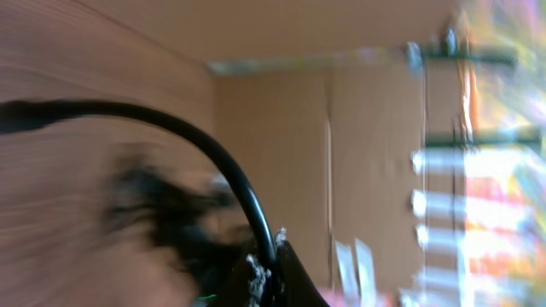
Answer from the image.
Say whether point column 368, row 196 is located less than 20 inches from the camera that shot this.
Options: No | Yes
No
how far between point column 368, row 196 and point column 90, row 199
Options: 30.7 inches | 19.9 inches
30.7 inches
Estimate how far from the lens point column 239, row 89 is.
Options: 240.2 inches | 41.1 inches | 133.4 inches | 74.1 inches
41.1 inches
